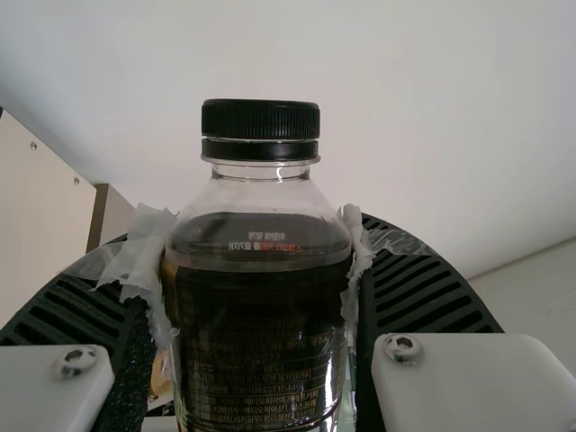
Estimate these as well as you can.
Depth comparison between the spot at x=149, y=124 and the spot at x=129, y=180: which is farther?

The spot at x=129, y=180.

Tell me the distance between the spot at x=574, y=238 and the spot at x=129, y=180. (in cm) Spell it out.

One hundred twenty-seven centimetres.

what depth is the spot at x=552, y=266 at
(in cm) Spell it out.

One hundred eight centimetres.

What is the depth value of the spot at x=338, y=33? (in cm) Spell it out.

Forty-six centimetres.

Is the spot at x=248, y=287 less than 3.8 centimetres away from where the picture was taken? True or false?

False.

